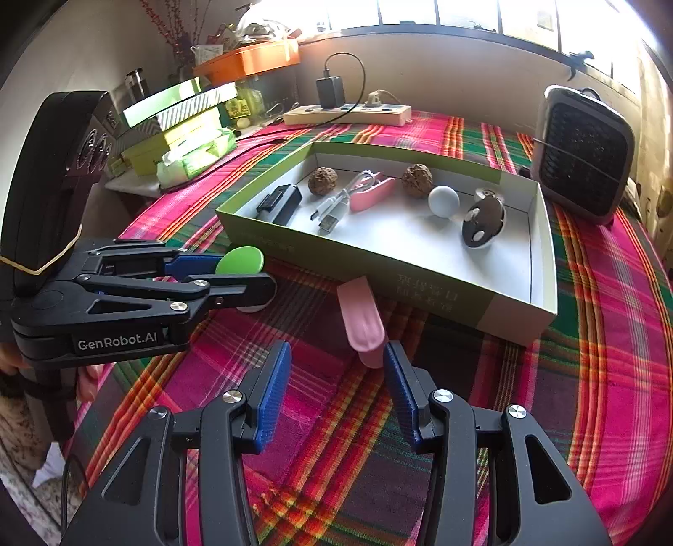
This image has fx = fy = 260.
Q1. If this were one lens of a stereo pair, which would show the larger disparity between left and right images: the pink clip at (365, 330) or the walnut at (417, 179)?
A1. The pink clip.

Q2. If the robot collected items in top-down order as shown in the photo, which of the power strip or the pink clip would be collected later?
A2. The pink clip.

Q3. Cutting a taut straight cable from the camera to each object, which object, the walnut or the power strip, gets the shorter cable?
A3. The walnut.

